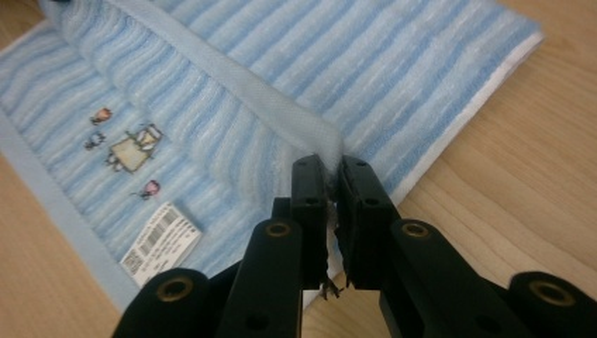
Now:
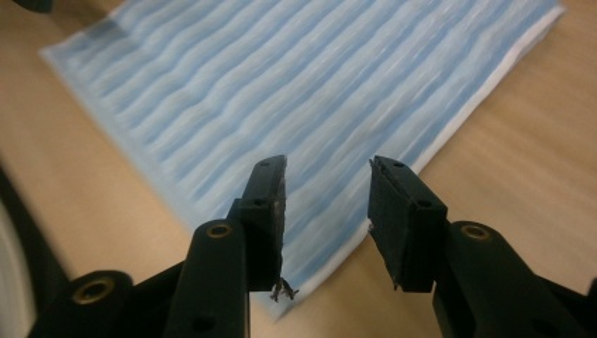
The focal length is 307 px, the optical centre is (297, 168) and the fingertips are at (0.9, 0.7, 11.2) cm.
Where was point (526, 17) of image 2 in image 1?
[515, 32]
